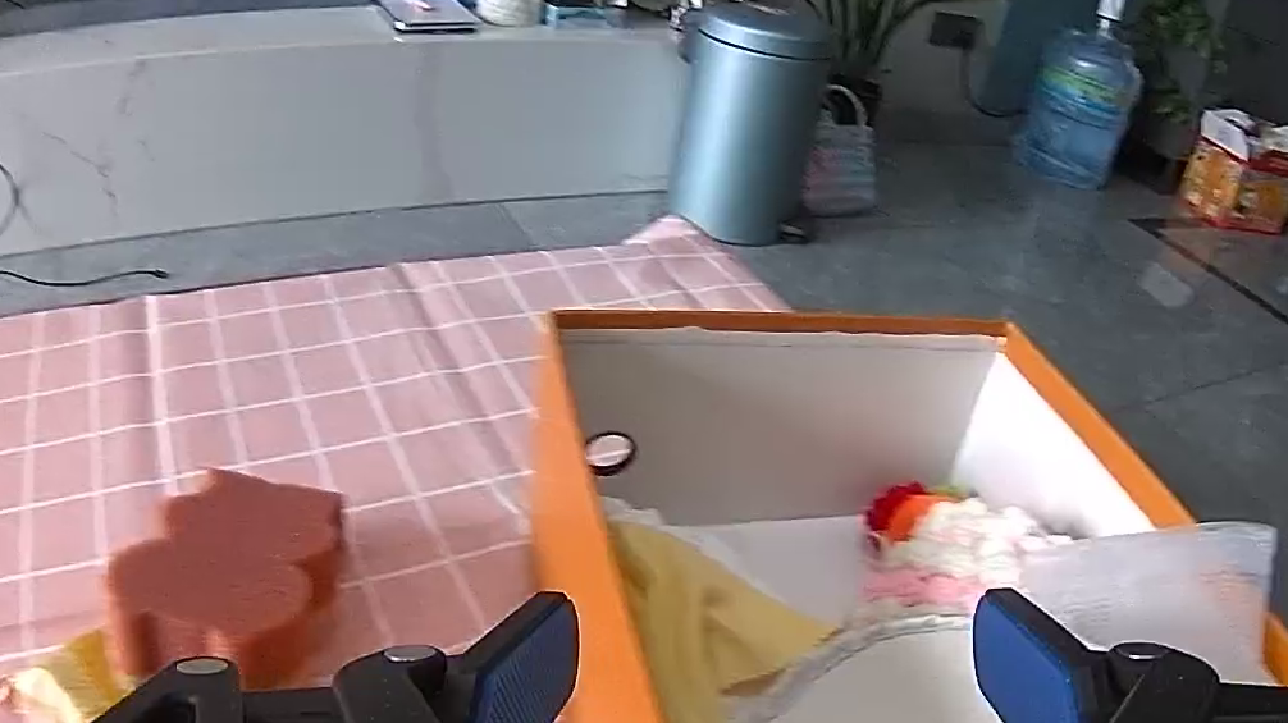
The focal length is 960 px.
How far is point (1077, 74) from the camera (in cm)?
231.3
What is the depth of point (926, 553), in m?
0.376
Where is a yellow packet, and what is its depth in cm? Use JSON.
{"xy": [68, 675], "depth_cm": 24.5}
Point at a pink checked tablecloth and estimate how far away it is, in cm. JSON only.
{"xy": [4, 451], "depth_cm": 35.9}
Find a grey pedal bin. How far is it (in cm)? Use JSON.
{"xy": [753, 118], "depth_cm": 156.5}
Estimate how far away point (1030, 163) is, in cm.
249.8
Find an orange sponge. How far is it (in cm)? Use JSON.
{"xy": [234, 566], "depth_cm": 28.7}
